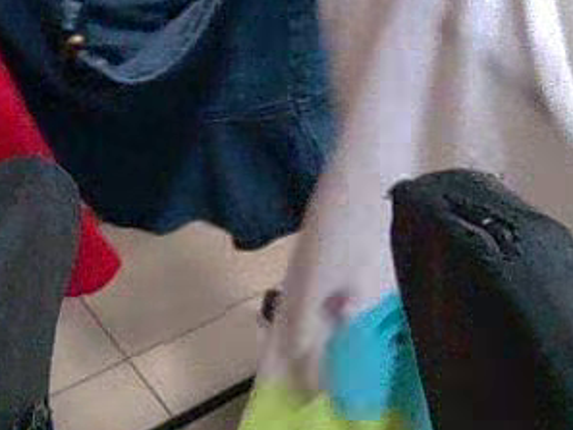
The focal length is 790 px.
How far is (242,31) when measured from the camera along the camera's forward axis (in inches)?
22.10

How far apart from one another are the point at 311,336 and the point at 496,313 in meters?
0.430

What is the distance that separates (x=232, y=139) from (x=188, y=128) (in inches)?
1.51

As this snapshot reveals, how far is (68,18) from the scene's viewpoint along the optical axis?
0.457 m

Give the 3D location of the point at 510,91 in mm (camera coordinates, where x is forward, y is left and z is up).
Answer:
(391, -106, 60)

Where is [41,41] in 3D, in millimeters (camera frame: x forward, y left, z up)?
(493, 161, 114)

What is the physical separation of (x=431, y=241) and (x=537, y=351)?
0.074ft

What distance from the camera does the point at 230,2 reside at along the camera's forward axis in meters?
0.551

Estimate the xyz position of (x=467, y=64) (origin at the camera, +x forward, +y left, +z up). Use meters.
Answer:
(0.405, -0.089, 0.076)

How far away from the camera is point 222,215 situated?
0.645 meters

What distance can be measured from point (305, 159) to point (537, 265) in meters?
0.517

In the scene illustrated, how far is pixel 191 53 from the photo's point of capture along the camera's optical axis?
1.551 feet

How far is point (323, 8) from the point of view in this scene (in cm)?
54.2

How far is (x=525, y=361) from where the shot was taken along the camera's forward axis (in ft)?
0.240

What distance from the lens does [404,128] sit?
0.445m

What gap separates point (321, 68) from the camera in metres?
0.564
